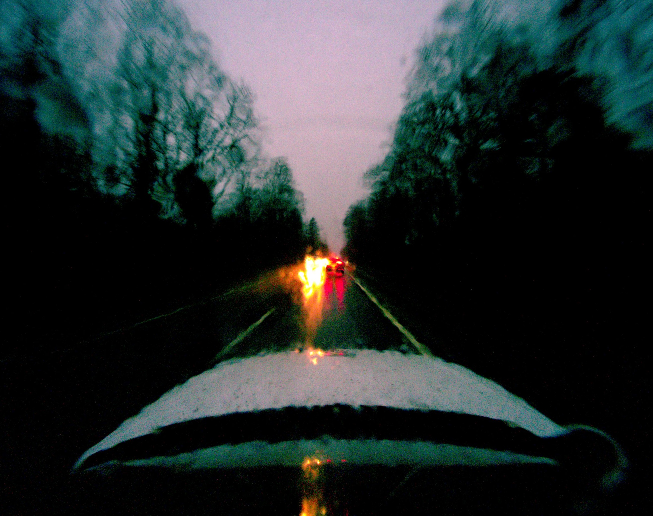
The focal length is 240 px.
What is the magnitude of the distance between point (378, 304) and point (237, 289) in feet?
27.5

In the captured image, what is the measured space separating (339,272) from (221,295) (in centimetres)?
1154

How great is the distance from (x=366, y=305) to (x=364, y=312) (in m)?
0.69

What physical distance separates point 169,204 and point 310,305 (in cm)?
1383

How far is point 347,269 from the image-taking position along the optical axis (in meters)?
21.1

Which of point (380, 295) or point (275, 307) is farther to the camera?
point (380, 295)

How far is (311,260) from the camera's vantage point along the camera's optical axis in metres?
43.7

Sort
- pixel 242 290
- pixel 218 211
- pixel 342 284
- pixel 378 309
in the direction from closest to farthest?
pixel 378 309
pixel 242 290
pixel 342 284
pixel 218 211

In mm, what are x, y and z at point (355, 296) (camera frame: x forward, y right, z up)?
(9638, 961, -1550)

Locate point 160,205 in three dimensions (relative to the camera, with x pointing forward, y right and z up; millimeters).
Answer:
(16053, -11208, 3332)

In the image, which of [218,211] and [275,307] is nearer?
[275,307]

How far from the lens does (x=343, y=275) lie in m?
21.0

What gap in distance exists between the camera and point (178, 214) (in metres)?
20.1

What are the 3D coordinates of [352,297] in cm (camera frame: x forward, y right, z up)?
(959, 82, -158)

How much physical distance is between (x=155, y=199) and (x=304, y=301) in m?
13.9

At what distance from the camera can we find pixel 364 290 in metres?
11.8

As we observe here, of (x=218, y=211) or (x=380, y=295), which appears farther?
(x=218, y=211)

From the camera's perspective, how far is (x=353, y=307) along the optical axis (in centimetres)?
764

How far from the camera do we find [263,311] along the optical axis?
22.9 feet

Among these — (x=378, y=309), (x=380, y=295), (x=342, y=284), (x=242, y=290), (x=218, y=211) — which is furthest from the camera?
(x=218, y=211)

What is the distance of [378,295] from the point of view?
32.9 feet

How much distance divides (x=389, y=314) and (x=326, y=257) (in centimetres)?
1483

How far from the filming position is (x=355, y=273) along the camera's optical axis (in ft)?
69.6
